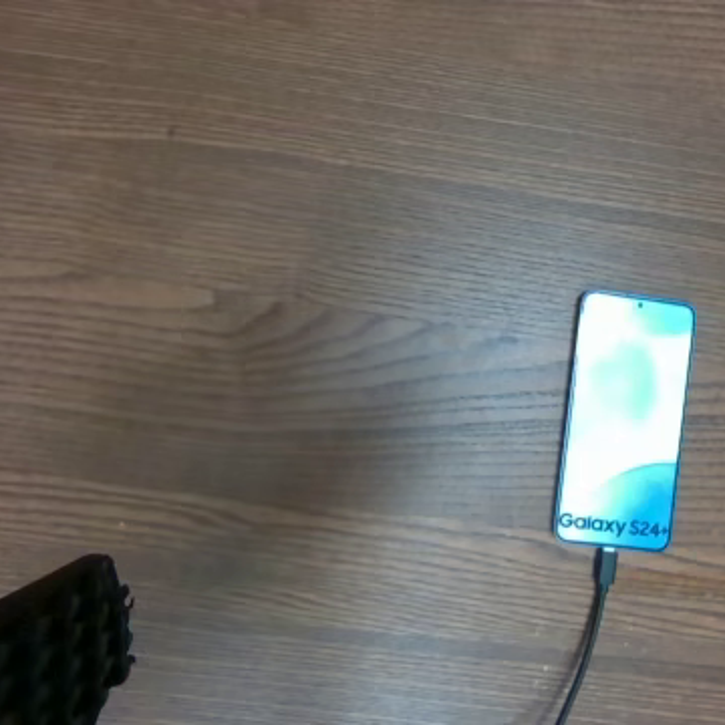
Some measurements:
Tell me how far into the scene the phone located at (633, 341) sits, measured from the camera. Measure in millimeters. 411
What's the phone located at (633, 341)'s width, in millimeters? 75
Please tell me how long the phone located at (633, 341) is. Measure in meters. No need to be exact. 0.16
